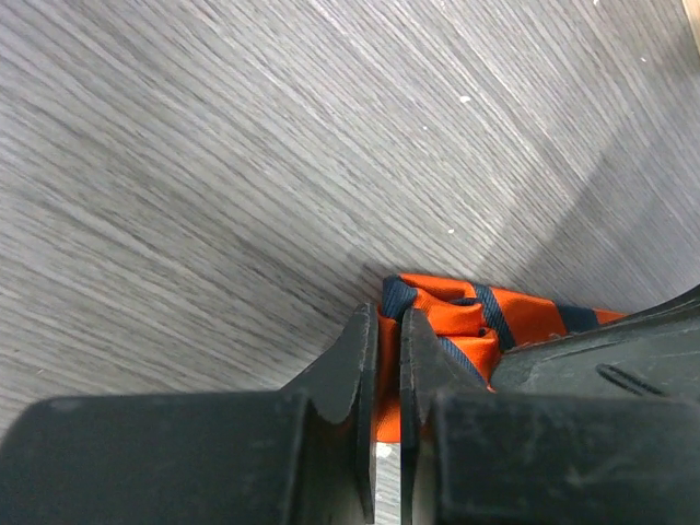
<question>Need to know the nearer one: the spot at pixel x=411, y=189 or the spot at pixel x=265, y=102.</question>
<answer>the spot at pixel x=265, y=102</answer>
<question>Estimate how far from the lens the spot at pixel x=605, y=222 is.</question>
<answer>196 millimeters</answer>
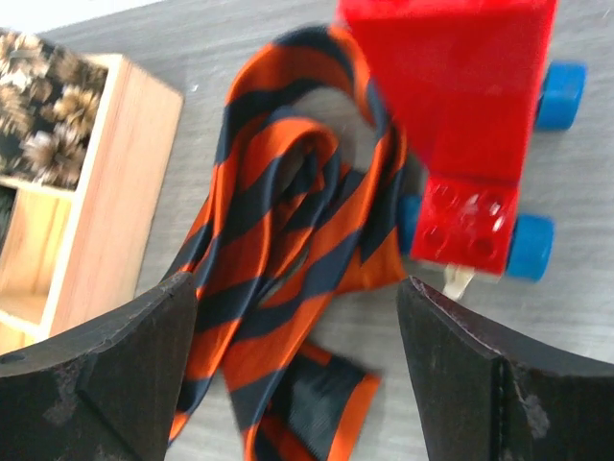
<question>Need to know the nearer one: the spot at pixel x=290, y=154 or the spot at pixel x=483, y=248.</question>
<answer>the spot at pixel x=483, y=248</answer>
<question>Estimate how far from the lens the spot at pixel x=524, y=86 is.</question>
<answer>82 millimeters</answer>
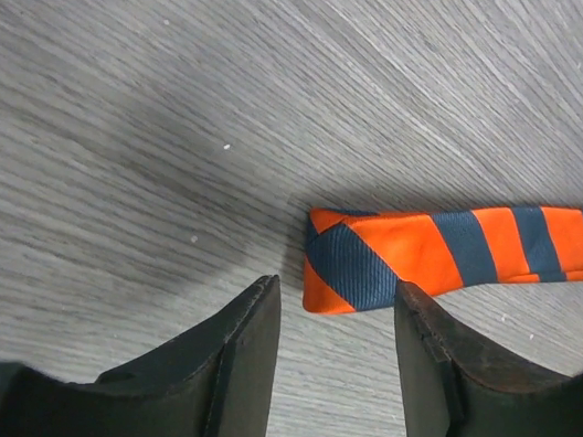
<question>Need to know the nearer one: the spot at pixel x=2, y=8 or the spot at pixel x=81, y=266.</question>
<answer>the spot at pixel x=2, y=8</answer>
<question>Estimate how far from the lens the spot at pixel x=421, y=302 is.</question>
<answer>119 millimeters</answer>
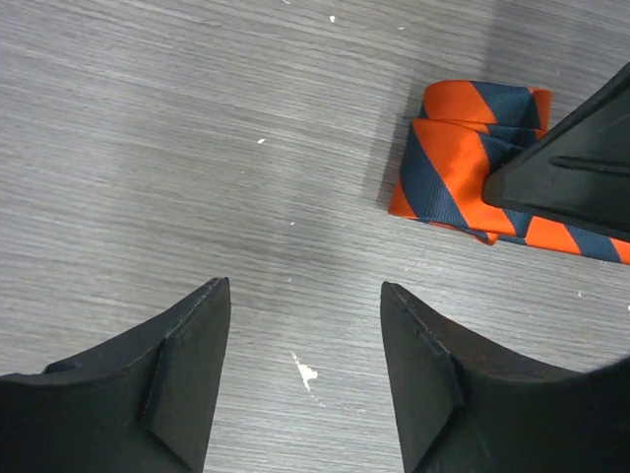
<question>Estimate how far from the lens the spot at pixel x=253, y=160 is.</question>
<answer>221 millimeters</answer>
